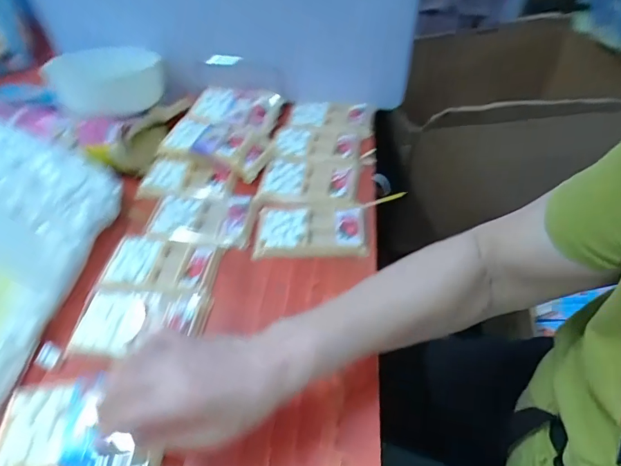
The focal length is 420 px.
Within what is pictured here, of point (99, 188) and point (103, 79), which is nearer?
point (99, 188)

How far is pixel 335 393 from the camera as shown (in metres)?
0.388

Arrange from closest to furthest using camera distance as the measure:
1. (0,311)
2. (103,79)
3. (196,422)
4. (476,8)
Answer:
(196,422) < (0,311) < (103,79) < (476,8)

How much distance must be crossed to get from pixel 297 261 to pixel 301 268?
10 millimetres

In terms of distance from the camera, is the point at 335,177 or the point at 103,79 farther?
the point at 103,79

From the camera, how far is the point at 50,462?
345 millimetres

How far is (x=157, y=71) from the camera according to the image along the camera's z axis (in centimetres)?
66.8

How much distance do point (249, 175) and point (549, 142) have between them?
609 mm

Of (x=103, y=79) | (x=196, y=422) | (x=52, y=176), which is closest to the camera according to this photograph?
(x=196, y=422)

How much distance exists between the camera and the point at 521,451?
1.322 ft

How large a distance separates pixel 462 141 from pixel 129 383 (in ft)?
2.317

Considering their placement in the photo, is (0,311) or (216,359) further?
(0,311)

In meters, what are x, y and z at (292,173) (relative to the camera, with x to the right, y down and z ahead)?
(-0.025, -0.084, 0.602)

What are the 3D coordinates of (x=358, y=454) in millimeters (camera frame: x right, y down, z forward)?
(41, 191, 364)

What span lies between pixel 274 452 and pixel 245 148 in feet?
1.279

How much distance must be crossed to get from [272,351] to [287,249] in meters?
0.190

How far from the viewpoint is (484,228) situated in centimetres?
38.5

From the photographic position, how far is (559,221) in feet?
0.948

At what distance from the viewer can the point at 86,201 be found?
1.757ft

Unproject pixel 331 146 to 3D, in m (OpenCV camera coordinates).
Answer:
(0.032, -0.129, 0.633)

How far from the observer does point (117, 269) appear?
51.5 centimetres

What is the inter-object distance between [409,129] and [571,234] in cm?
51.7

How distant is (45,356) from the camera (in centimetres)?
43.4
